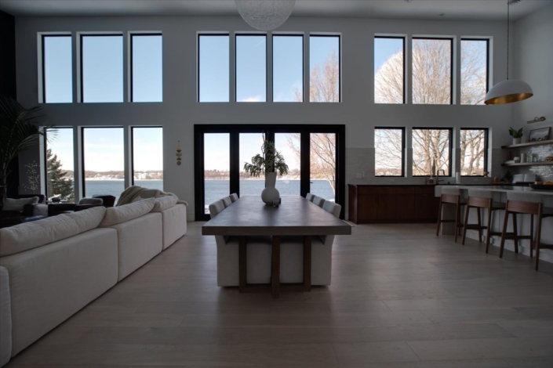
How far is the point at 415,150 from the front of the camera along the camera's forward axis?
20.6 ft

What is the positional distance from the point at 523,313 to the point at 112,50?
325 inches

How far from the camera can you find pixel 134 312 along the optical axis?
200cm

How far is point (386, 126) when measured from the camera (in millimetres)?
6215

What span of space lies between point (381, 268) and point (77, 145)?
22.5 ft

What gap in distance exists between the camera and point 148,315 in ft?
6.40

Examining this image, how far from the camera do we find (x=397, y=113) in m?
6.17

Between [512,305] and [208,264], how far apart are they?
2.91 metres

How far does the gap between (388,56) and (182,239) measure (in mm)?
6170

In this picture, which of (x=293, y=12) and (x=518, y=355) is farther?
(x=293, y=12)

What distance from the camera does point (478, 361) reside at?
4.78 ft

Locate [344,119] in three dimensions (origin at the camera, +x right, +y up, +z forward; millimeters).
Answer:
(1604, 1521, 6117)

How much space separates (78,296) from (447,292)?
306 cm

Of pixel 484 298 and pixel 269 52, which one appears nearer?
pixel 484 298

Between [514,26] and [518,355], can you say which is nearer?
[518,355]

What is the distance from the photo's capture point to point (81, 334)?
1719 millimetres

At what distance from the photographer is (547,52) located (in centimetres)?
546

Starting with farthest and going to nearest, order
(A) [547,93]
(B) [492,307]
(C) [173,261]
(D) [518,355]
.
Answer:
(A) [547,93] → (C) [173,261] → (B) [492,307] → (D) [518,355]

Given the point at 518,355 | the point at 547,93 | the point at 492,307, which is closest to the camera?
the point at 518,355

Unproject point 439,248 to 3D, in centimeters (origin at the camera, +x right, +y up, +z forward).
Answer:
(236, -94, 377)

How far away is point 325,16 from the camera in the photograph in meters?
5.93

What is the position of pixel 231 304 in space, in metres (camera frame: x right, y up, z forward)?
(-0.37, -0.99, 2.12)

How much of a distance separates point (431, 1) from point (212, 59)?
15.7 ft
